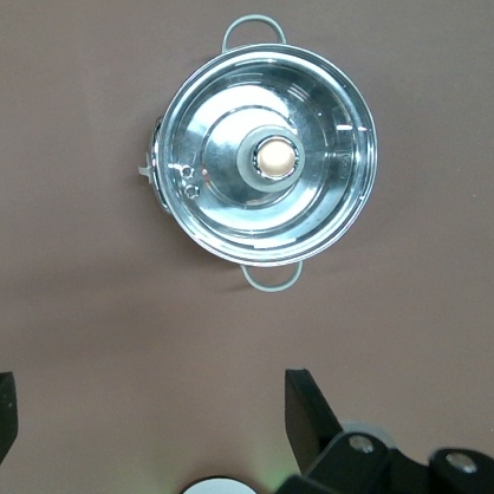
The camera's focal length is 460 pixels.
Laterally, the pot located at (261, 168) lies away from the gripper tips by 9.4 cm to the right.
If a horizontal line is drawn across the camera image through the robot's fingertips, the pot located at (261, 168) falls above it.
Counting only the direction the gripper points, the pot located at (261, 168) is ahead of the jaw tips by 30.2 cm.
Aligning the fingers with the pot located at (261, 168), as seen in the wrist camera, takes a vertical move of 6.9 cm up.
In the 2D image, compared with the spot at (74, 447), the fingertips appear higher.
